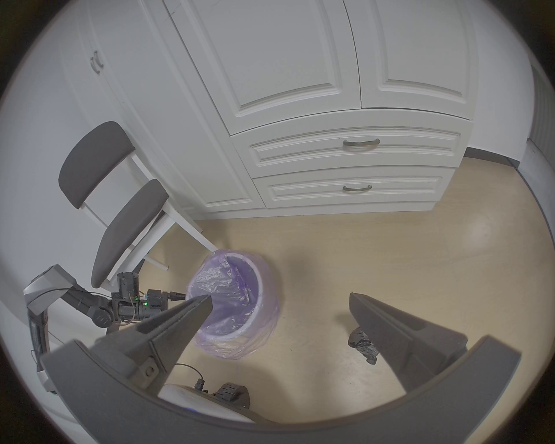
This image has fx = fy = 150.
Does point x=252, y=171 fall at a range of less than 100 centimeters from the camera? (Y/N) Y
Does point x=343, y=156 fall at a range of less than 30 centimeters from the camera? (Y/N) N
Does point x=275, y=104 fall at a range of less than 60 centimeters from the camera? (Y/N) Y
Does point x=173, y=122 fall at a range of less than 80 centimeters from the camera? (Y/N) Y
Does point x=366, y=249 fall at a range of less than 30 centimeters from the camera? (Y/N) N
